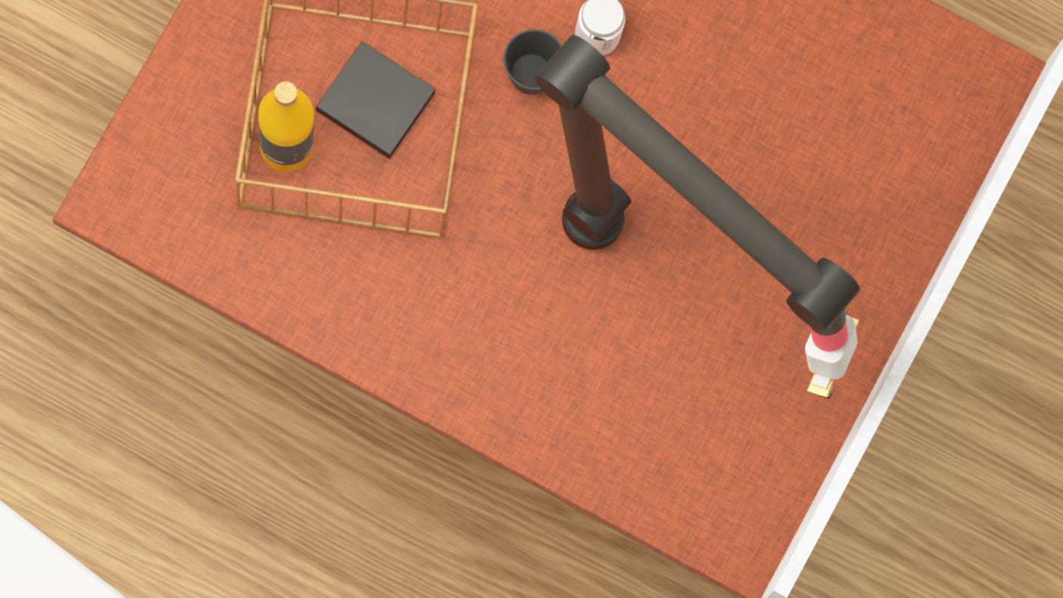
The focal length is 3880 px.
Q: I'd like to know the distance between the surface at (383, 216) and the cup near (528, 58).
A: 0.31 m.
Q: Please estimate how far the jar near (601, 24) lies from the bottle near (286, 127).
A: 0.49 m.
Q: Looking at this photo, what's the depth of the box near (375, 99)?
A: 5.50 m.
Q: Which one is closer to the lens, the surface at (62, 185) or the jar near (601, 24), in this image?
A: The jar near (601, 24).
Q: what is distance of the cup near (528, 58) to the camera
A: 5.55 m.
